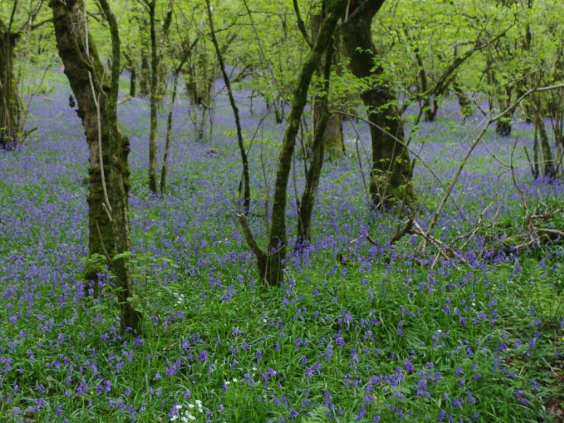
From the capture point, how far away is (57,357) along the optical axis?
433 centimetres

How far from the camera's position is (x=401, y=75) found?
11.9 metres

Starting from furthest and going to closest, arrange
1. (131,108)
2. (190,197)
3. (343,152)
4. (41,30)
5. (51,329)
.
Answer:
(131,108) → (41,30) → (343,152) → (190,197) → (51,329)

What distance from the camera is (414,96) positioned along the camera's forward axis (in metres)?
8.30

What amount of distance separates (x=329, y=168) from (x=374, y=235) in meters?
7.14

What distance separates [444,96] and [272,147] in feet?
21.5

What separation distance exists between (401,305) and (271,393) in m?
1.49

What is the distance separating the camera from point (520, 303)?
5.28 metres

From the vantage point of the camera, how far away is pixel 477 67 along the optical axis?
18339 millimetres

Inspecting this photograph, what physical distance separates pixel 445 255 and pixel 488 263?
690 millimetres

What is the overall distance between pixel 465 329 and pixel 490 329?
7.2 inches

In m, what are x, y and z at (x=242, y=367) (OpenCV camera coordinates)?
(-0.30, 1.13, 4.36)

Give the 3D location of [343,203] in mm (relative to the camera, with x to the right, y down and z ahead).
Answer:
(973, -124, 9940)

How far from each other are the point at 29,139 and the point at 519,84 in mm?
12717

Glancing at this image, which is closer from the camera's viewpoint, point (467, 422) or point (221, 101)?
point (467, 422)

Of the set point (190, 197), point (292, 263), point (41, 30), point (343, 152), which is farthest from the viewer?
point (41, 30)

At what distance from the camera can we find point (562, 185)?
1174cm

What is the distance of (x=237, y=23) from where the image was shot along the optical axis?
1121 cm

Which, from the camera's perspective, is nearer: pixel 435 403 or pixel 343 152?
pixel 435 403

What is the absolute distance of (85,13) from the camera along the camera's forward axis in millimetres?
5571

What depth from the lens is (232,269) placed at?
6.32m

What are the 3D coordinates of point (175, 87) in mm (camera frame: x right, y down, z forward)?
(-2176, -2512, 12018)

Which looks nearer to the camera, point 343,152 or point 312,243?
point 312,243
